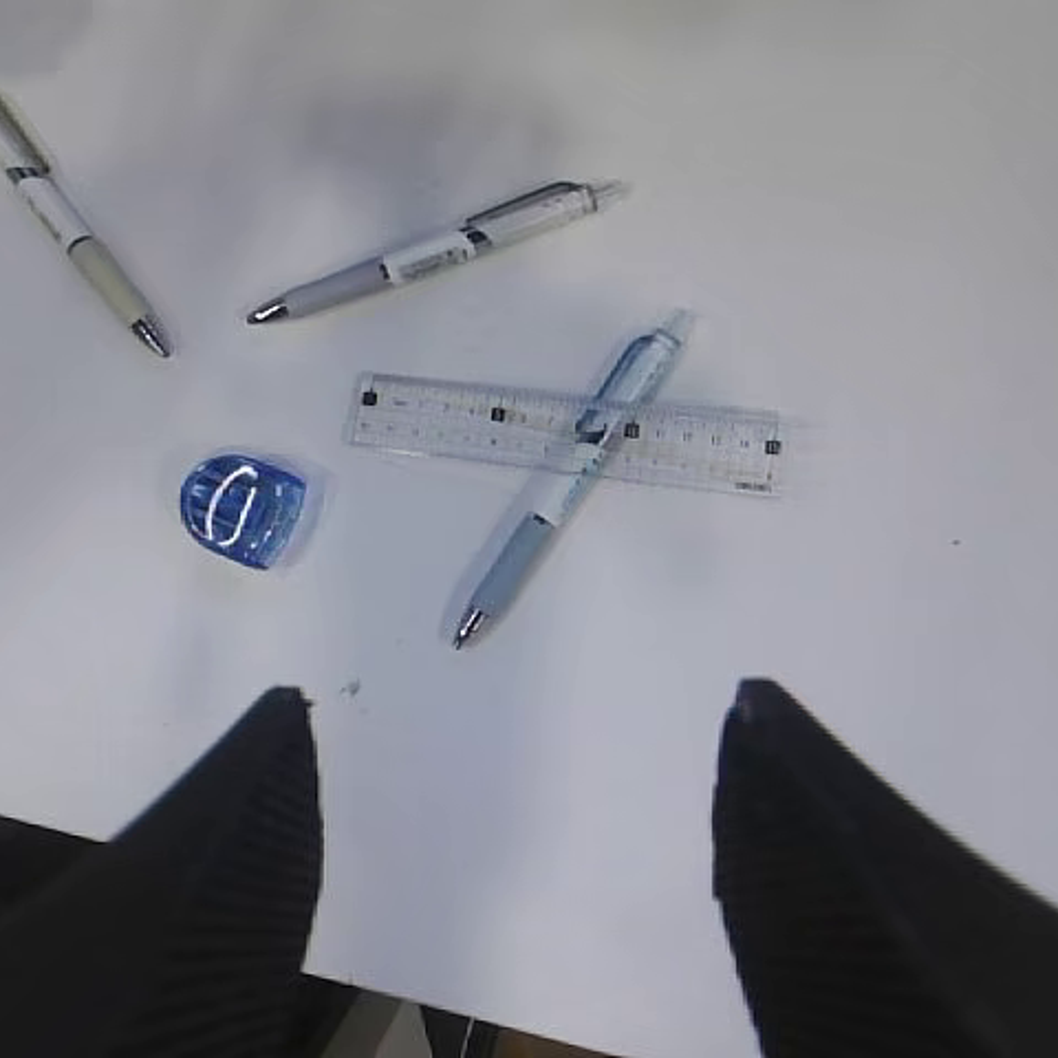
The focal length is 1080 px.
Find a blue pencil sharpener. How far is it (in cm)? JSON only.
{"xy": [243, 505], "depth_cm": 38.3}
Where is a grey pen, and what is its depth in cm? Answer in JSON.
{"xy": [552, 208], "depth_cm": 40.6}
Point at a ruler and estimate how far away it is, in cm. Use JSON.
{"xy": [684, 446], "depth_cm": 39.4}
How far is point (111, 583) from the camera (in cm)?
40.1
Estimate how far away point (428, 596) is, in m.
0.394
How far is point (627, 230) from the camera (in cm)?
41.1
